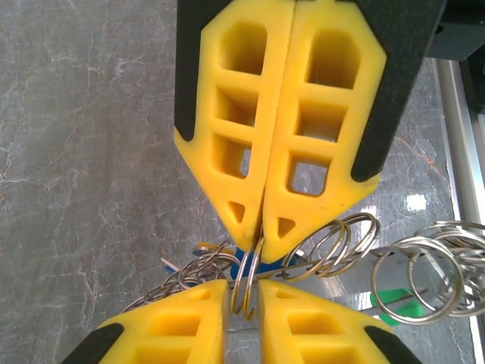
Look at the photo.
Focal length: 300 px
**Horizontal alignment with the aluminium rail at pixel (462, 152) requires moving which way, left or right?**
right

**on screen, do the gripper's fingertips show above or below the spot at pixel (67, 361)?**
above

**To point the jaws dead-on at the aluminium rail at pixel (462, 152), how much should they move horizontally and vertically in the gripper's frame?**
right: 8.1 in, down: 0.9 in

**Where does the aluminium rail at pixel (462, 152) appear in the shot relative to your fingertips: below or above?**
above

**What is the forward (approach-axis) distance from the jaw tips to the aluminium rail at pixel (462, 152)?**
7.7 in

